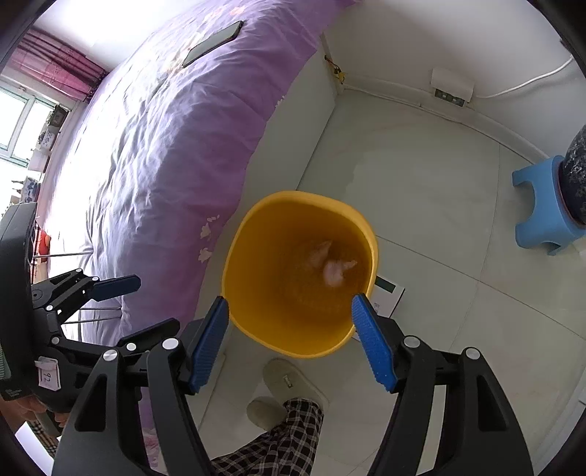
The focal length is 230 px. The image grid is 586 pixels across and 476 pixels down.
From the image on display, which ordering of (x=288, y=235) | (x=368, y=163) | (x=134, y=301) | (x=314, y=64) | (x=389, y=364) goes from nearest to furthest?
(x=389, y=364) → (x=134, y=301) → (x=288, y=235) → (x=314, y=64) → (x=368, y=163)

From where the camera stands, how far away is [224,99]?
0.295m

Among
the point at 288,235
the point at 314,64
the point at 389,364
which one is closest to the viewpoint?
the point at 389,364

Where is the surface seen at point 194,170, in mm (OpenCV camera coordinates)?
(-147, -107, 304)

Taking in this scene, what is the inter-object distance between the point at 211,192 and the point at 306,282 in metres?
0.293

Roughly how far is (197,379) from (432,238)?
677 millimetres

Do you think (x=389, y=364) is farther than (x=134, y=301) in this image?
No

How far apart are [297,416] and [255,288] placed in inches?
15.06

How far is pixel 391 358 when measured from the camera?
0.071 m

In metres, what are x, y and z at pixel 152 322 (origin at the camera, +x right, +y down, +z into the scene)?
(-0.237, 0.139, 0.311)

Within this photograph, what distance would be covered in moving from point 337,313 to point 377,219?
317mm

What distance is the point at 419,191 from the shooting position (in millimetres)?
603

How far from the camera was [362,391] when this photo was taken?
0.559m

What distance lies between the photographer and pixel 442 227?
56.3 cm

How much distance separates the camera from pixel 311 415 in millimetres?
478

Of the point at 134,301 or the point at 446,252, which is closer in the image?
the point at 134,301

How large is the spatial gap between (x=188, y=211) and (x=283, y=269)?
26.5cm

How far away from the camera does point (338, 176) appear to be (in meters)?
0.698

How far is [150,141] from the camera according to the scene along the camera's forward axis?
0.301m

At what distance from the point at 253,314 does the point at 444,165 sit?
27.94 inches

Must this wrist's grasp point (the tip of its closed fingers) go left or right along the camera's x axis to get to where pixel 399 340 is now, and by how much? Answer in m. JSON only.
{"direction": "right", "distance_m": 0.043}

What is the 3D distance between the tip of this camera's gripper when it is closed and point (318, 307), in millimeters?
386

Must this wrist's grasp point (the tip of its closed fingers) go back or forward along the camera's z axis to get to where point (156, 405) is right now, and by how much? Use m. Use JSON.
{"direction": "back", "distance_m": 0.086}

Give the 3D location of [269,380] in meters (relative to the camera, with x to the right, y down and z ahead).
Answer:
(-0.074, 0.449, 0.623)

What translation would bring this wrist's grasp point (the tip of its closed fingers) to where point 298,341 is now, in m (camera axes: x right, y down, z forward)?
(0.009, 0.122, 0.204)

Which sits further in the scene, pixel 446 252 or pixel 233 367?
pixel 233 367

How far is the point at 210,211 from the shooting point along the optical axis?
0.346m
